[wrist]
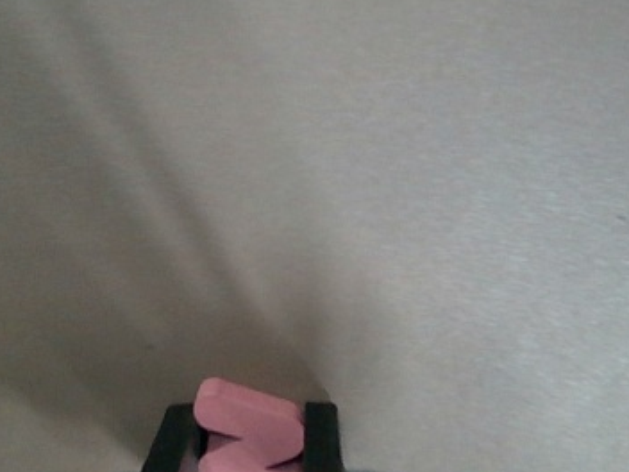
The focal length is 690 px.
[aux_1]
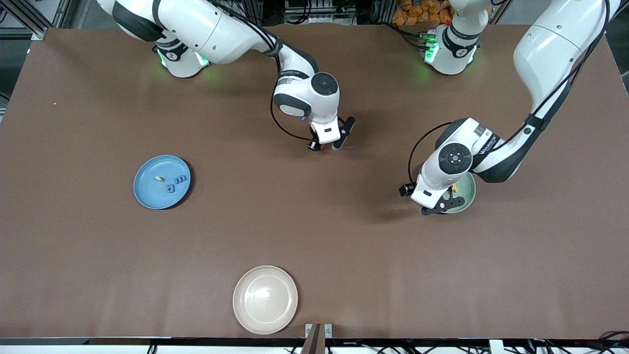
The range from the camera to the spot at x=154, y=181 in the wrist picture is 14.7cm.
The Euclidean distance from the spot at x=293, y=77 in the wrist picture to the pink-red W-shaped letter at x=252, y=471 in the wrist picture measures 8.5cm.
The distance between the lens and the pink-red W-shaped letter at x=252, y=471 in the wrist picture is 15.4cm.
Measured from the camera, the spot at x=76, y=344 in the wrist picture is 15.4cm away.
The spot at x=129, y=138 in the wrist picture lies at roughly 14.5cm from the camera.
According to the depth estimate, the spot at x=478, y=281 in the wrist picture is 15.6cm from the camera.
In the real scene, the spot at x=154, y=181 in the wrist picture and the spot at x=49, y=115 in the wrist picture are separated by 2.6cm, point to point.
